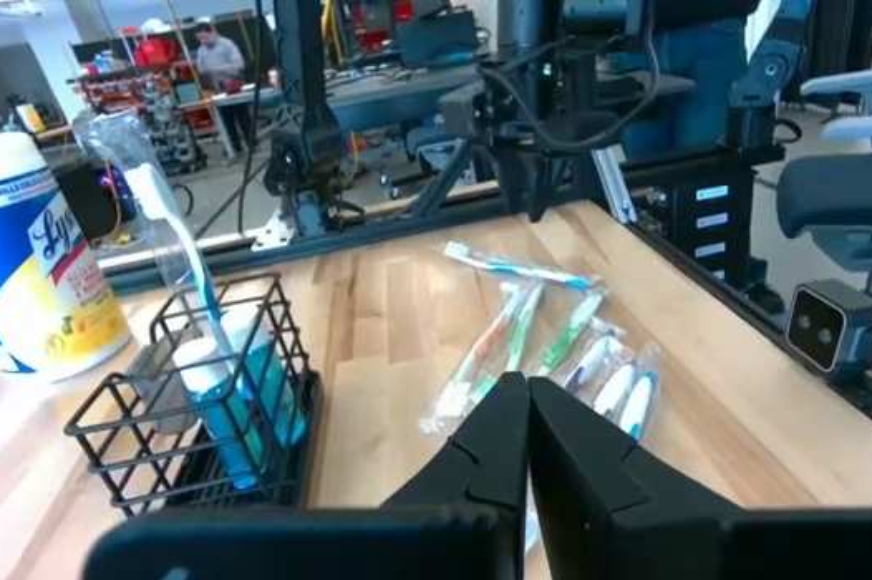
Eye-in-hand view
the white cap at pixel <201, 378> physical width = 0.9 in
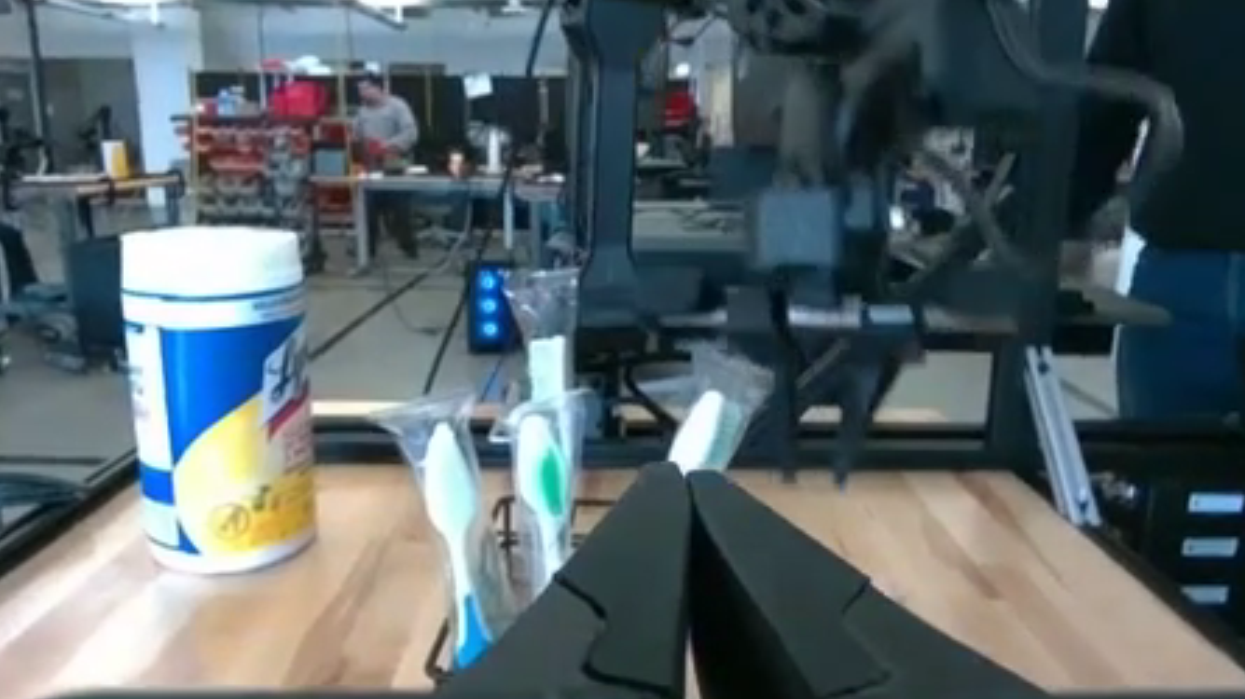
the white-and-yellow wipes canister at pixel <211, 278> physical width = 3.9 in
